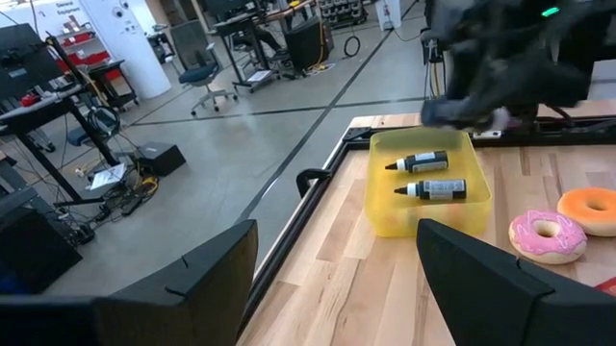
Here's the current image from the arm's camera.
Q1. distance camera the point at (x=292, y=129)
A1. 10.5 ft

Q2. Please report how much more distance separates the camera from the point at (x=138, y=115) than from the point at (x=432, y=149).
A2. 15.6 ft

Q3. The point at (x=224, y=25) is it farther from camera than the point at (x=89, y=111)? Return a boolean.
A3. true

